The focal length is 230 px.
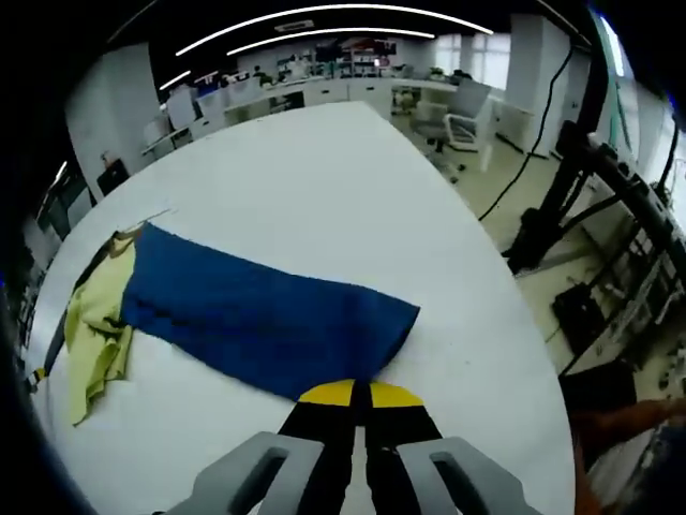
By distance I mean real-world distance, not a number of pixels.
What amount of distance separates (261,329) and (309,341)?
0.125 feet

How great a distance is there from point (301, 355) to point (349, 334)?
34 millimetres

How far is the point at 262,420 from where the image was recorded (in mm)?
117

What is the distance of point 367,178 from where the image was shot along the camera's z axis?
0.912 feet

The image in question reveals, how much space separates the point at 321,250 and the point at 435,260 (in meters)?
0.102

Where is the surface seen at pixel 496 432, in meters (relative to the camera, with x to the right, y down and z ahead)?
(0.092, 0.102, 0.101)

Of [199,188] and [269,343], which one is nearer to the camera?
[269,343]

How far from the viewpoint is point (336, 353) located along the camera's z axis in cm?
13.4

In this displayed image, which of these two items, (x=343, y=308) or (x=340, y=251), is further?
(x=340, y=251)

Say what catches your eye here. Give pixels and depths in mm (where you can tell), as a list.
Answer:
- thin dark strap (56,342)
- long blue folded cloth (263,317): 155 mm
- yellow garment (99,327)

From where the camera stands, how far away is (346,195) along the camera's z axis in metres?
0.254

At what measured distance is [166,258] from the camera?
0.678ft

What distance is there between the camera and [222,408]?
4.71 inches

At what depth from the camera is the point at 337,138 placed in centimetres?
38.8

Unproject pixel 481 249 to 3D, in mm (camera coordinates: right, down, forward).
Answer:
(122, -26, 195)

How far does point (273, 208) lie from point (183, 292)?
0.460 feet

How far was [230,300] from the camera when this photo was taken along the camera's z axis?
16.5 centimetres

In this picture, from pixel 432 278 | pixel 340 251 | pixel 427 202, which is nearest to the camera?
pixel 432 278
